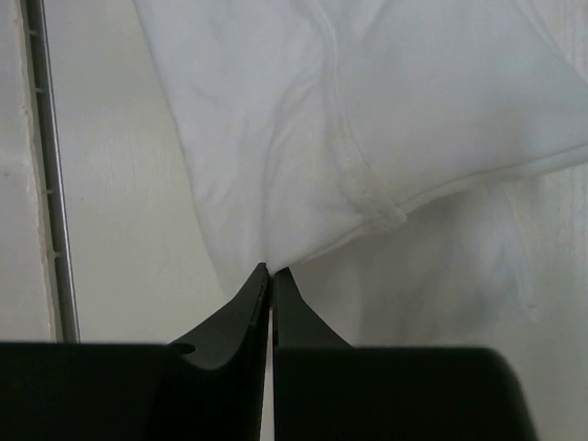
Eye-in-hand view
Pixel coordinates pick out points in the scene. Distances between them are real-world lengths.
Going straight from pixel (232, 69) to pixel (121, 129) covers 0.134 metres.
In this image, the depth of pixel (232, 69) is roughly 0.227 metres.
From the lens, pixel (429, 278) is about 0.210 metres away.
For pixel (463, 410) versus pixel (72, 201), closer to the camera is pixel (463, 410).
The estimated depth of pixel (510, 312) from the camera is 0.191 metres.
